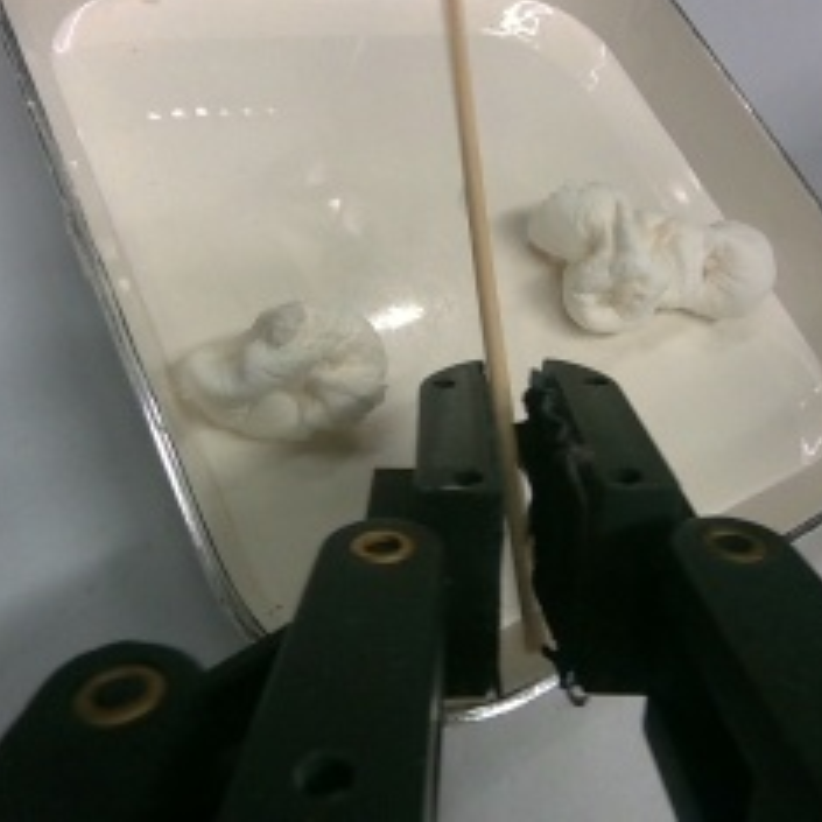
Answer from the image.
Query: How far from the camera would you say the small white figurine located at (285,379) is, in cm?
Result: 10.2 centimeters
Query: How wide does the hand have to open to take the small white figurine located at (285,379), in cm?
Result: 2.7 centimeters
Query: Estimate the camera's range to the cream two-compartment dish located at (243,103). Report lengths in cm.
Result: 14.2 centimeters
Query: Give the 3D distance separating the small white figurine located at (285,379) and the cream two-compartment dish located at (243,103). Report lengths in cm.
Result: 6.8 centimeters
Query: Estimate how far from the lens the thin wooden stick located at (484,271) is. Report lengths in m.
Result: 0.142 meters
